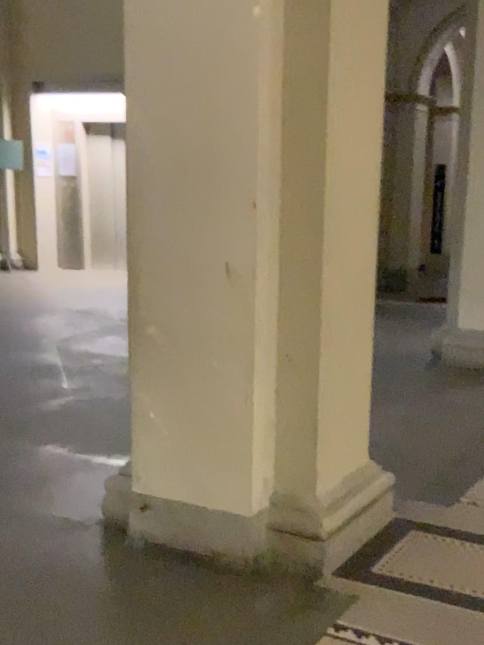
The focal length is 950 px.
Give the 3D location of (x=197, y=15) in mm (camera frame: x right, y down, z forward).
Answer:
(-152, -1066, 3367)

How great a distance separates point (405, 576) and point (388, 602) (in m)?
0.24

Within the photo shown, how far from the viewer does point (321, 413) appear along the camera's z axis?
12.4 feet

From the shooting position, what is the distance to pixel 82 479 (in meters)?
4.60

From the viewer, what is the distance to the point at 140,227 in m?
3.65

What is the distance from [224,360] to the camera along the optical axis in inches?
139

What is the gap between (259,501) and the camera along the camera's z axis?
3.63 meters

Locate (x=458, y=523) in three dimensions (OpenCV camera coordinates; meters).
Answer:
(0.94, 0.87, 4.03)

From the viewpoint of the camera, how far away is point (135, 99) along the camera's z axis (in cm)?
354

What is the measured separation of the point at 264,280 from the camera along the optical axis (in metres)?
3.56

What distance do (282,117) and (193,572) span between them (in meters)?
1.74

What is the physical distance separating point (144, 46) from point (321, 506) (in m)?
1.87

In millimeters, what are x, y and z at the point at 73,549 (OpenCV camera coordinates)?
(-671, 911, 3770)

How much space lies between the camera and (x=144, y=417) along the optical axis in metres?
3.80

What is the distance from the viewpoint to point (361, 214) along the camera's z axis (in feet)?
12.1
